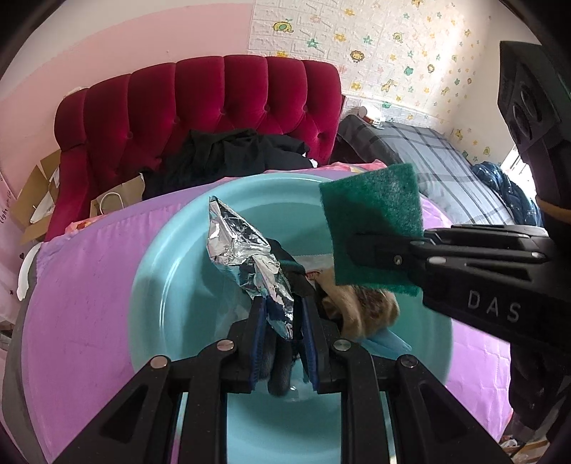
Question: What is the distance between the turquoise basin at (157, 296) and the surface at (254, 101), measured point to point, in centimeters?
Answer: 82.2

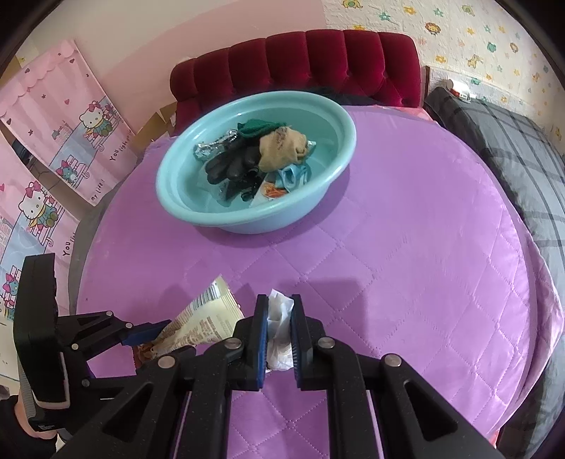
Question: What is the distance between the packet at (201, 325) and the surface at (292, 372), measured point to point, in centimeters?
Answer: 11.0

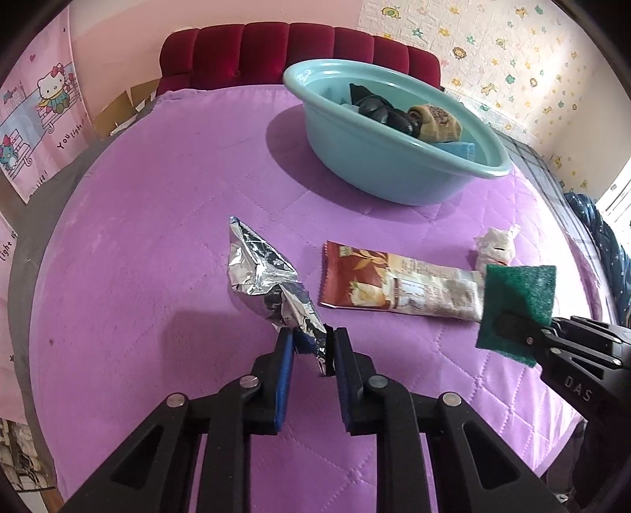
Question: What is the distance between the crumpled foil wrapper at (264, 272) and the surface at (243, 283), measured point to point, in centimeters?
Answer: 1.2

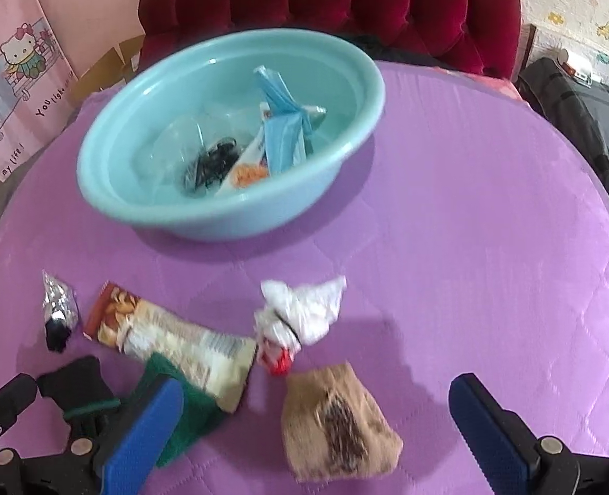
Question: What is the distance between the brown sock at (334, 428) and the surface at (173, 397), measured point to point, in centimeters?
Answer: 9.6

